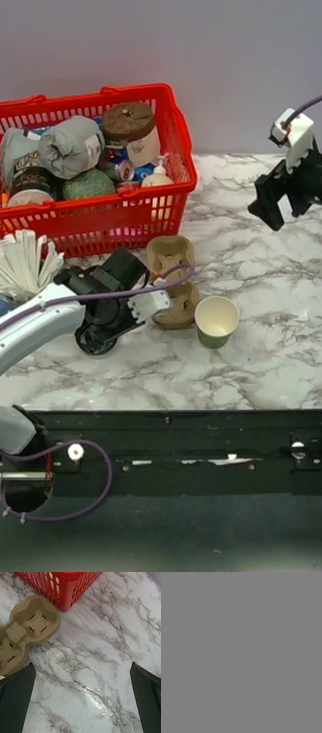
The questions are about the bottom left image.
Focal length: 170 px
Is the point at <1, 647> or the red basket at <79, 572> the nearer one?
the red basket at <79, 572>
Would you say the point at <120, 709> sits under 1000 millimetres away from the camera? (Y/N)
Y
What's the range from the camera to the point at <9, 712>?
106 millimetres
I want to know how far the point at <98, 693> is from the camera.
459 millimetres
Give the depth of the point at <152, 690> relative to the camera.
98 millimetres
